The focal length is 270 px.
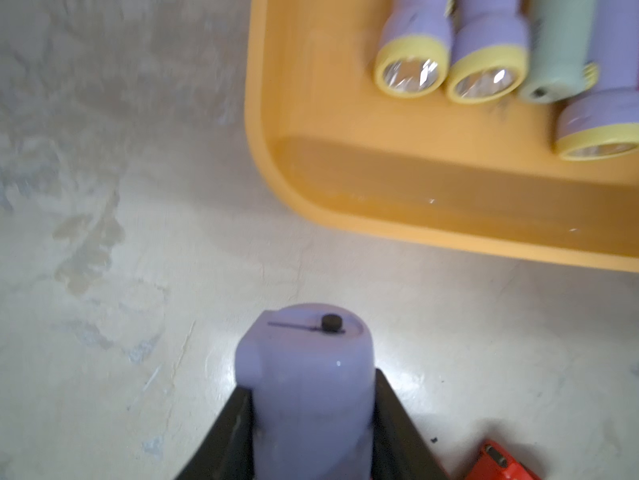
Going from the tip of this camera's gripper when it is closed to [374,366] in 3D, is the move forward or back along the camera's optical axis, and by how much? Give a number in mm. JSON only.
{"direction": "back", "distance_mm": 17}

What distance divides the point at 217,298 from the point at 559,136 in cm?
27.7

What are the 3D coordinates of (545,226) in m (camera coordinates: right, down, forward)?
(0.177, -0.010, 0.211)

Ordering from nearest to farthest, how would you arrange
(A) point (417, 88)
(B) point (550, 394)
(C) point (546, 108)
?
(A) point (417, 88) < (C) point (546, 108) < (B) point (550, 394)

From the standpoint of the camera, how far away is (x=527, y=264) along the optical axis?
215 mm

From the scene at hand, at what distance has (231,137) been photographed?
18.9cm

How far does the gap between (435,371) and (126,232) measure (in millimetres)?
251

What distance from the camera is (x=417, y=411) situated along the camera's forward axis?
215mm

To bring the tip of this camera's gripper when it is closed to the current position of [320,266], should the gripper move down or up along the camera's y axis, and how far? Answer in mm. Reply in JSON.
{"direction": "up", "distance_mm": 30}

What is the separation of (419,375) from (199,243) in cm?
19.2

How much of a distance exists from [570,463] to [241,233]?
0.325 meters

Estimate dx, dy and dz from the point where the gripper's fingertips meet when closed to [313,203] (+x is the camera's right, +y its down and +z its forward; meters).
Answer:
(-0.002, -0.064, 0.027)

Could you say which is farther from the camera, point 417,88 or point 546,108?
point 546,108

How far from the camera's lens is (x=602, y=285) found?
0.222 metres

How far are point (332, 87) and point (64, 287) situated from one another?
0.230 metres

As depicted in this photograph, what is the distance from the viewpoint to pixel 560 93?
0.590 feet

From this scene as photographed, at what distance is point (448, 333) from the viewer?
213mm

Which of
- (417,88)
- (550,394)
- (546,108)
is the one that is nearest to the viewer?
(417,88)

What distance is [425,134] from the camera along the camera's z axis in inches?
7.75

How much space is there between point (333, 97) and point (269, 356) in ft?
0.566

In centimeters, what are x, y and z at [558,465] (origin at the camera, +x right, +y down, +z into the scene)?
(20.1, 17.7, 23.0)

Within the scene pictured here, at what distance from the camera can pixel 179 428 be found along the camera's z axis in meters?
0.200

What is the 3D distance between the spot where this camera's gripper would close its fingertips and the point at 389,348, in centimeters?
12.9

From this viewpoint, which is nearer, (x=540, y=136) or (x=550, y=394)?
(x=540, y=136)

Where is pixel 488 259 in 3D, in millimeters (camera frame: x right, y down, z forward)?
(132, 14, 212)

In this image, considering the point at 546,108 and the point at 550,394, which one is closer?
the point at 546,108

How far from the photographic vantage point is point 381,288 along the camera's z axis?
206mm
